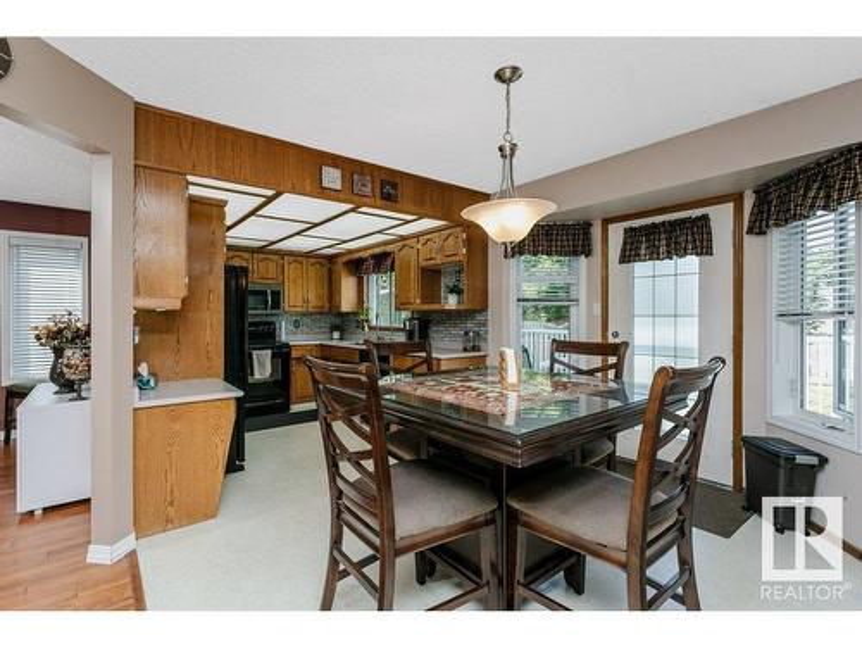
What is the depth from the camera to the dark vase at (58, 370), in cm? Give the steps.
Opposite edges: (52, 346), (66, 393)
Actual span across the line of sight ≈ 34.6 cm
Apparent span = sqrt((66 - 52)^2 + (393 - 346)^2) = 49 px
Focal length ≈ 430 px
Distance from the camera = focal length * actual span / apparent span = 430 * 34.6 / 49 = 303.6 cm
